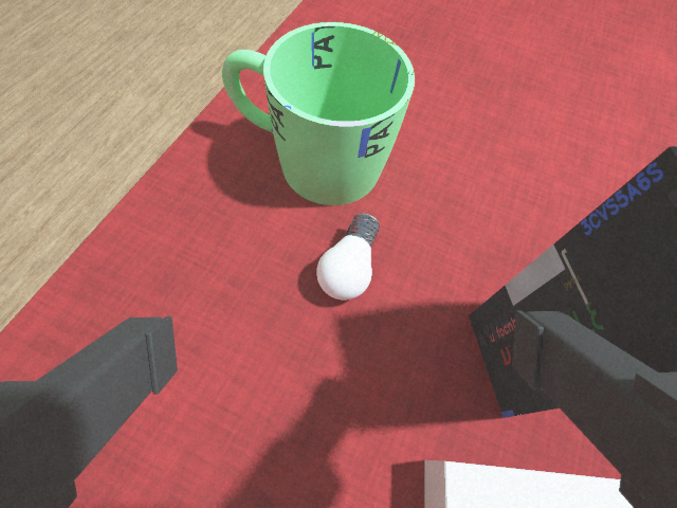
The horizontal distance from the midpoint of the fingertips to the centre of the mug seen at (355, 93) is 14.3 centimetres.
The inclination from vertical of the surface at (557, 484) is 90°.
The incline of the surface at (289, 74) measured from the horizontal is 87°.
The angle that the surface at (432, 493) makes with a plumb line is 0°.
